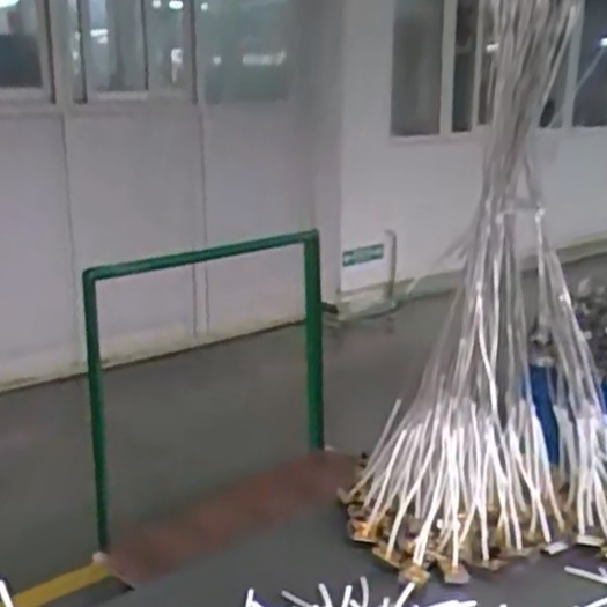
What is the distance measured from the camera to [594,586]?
2.864 ft

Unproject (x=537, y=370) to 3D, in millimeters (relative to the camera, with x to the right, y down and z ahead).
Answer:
(270, 78, 968)

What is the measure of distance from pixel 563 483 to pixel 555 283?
0.28m

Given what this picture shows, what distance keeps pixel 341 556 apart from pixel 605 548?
0.30 m

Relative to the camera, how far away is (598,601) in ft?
2.77

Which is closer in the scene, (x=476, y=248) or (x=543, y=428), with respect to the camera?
(x=476, y=248)

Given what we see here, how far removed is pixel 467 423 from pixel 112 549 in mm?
1404

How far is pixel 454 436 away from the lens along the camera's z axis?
93.0cm

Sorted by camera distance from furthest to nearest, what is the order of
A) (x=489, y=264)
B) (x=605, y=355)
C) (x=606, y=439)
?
(x=605, y=355), (x=606, y=439), (x=489, y=264)

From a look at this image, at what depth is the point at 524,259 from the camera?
3.090 feet

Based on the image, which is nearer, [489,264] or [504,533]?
[489,264]

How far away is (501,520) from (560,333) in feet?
0.75

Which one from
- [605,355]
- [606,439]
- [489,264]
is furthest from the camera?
[605,355]

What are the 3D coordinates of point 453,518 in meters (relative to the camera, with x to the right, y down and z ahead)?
(0.170, 0.243, 0.939)

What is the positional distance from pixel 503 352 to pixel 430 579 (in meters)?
0.28

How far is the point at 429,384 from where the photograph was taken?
3.339ft

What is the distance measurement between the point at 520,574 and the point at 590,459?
15.9 centimetres

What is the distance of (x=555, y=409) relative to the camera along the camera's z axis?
990 mm

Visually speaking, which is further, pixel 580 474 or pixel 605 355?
pixel 605 355

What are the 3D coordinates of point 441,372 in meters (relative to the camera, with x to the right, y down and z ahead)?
(0.164, 0.083, 0.998)

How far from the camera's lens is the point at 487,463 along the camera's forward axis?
939 millimetres

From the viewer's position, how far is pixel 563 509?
1.02 m

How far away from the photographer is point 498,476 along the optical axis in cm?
96.5
